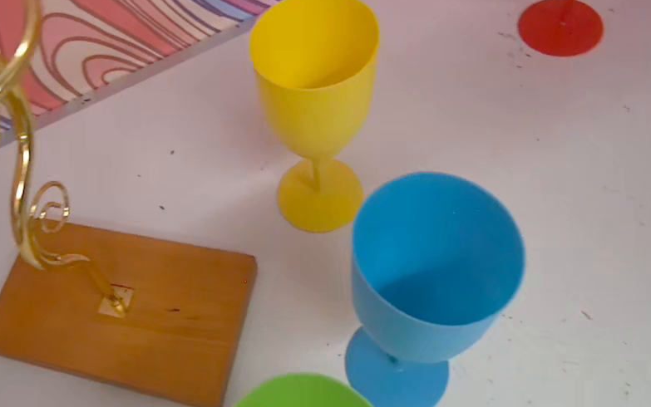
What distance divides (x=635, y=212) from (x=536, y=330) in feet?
0.430

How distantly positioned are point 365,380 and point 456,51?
0.332 meters

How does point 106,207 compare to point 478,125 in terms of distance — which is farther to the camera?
point 478,125

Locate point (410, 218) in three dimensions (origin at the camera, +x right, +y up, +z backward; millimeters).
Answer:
(45, -9, -334)

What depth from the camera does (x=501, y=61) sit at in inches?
23.31

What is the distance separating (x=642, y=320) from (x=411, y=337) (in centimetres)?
24.6

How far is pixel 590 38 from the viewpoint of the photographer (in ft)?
1.972

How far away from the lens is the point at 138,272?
1.466 ft

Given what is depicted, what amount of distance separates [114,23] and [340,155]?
0.277 m

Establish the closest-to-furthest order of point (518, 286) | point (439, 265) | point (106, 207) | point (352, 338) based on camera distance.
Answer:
point (518, 286) → point (439, 265) → point (352, 338) → point (106, 207)

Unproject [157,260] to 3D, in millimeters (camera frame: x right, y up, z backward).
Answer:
(-143, -45, -453)

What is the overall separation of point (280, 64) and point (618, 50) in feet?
1.168

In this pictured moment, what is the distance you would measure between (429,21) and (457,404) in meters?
0.375

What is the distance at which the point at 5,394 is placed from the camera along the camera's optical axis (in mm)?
410

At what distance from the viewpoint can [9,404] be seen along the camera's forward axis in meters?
0.406

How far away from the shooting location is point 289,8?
0.392 metres

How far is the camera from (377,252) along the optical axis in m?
0.333

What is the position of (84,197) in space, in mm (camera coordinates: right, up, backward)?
(-236, 6, -515)

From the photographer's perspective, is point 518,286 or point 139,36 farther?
point 139,36

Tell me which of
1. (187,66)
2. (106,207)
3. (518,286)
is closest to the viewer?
(518,286)

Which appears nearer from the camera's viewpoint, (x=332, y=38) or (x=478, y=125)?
(x=332, y=38)

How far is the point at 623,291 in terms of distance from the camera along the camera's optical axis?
18.22 inches

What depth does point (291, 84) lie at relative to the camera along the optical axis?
0.419 metres
